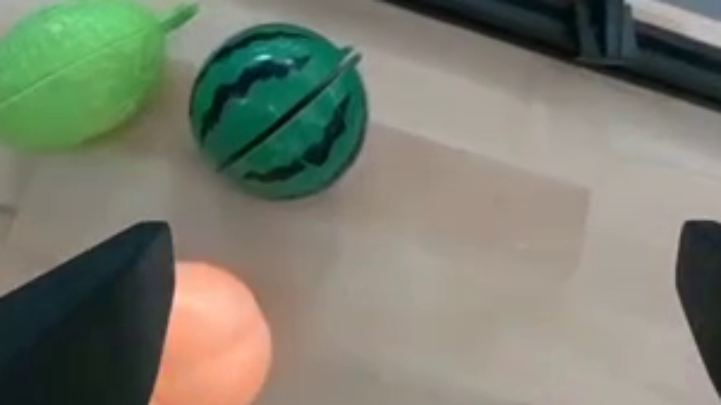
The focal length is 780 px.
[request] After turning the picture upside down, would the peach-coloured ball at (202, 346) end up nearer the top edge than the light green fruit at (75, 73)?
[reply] yes
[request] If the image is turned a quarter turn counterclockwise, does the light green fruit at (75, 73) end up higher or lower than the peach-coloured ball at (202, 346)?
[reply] lower
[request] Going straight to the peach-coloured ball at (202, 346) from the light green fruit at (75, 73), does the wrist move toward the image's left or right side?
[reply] right
